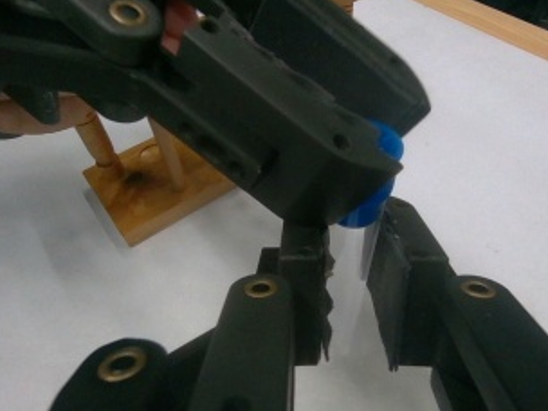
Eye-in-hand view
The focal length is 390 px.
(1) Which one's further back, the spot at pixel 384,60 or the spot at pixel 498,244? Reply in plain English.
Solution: The farther one is the spot at pixel 498,244.
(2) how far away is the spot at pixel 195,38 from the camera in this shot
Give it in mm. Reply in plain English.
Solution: Roughly 49 millimeters.
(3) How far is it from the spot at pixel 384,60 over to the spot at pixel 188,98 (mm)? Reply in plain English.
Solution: roughly 33 millimeters
